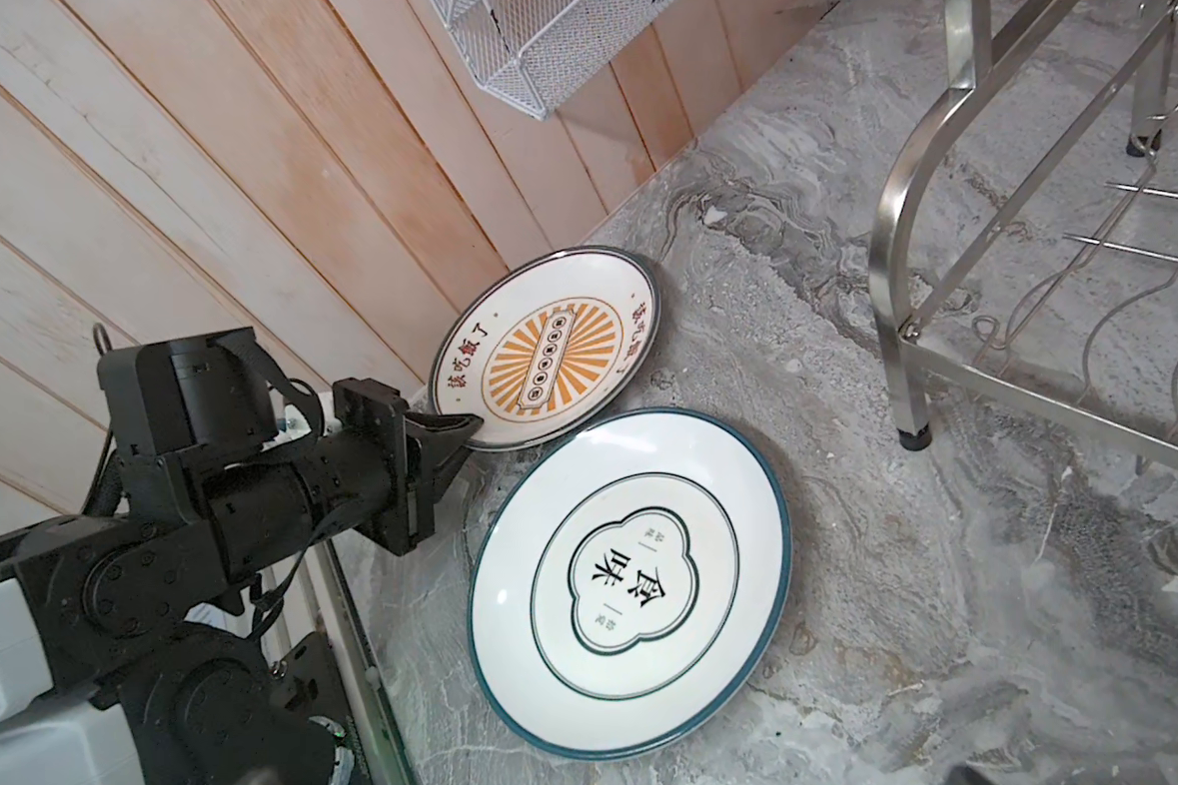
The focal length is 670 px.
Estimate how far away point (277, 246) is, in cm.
56.4
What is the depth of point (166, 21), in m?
0.46
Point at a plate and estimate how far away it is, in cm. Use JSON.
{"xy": [635, 563], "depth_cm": 39.6}
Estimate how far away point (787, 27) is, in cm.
71.6
